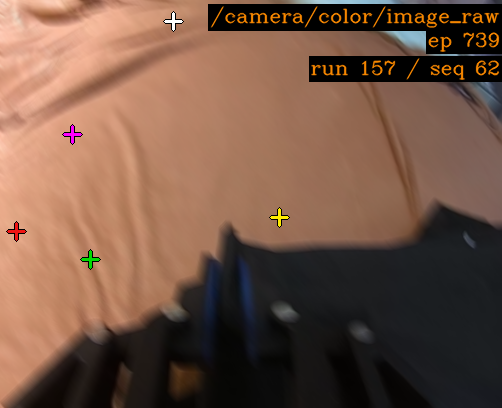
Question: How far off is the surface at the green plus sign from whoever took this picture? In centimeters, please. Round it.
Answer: 15

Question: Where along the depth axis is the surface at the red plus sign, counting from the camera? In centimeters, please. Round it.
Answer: 14

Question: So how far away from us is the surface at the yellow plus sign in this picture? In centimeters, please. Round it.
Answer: 20

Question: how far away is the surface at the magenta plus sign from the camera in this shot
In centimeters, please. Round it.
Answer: 20

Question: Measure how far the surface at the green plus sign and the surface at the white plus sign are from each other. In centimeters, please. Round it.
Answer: 42

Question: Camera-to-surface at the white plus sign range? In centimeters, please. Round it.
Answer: 35

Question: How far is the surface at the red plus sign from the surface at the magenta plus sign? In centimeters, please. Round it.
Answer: 11

